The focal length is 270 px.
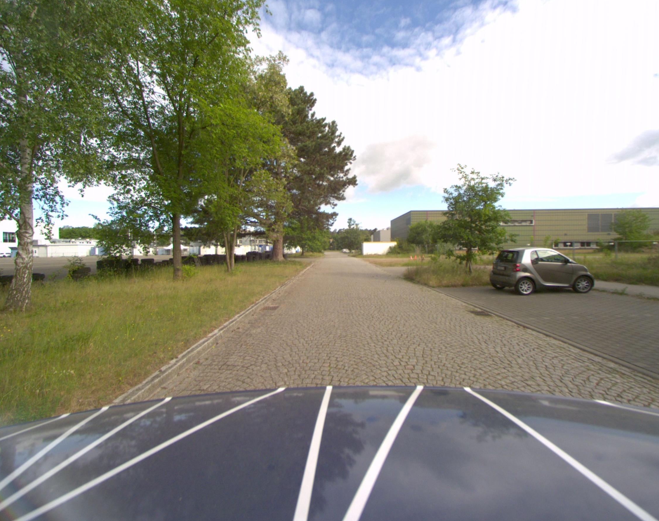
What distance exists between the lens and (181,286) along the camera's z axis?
9360mm

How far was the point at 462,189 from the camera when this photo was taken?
12.9m

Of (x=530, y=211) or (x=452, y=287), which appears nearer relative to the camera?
(x=452, y=287)

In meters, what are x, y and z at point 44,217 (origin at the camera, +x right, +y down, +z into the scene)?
(-8.16, -1.25, 7.68)

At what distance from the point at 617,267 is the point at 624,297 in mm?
6890

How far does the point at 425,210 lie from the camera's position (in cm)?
6318

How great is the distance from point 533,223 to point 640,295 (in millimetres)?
66762

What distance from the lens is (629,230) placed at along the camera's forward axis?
151 ft

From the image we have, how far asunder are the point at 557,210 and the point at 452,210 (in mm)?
69601

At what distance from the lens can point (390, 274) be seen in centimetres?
1769

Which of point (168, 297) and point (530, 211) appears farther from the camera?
point (530, 211)

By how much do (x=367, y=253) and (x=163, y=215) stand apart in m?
42.7

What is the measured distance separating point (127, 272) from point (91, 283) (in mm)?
1701

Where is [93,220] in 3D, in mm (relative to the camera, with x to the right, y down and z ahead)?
(-10233, -1736, 11600)

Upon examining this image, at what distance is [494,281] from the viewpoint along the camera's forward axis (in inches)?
384

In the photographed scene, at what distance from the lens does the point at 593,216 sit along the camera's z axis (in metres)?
62.6

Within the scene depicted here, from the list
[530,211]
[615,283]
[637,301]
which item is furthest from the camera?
[530,211]

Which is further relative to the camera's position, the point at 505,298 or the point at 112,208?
the point at 112,208

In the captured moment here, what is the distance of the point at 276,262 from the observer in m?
24.3

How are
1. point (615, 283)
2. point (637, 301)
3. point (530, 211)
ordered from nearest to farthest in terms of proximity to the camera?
point (637, 301) < point (615, 283) < point (530, 211)

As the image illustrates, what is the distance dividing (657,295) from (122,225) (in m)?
19.5

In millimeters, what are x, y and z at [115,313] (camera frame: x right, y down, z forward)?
(-4903, 1207, 6190)

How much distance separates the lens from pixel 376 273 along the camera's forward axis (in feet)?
59.5
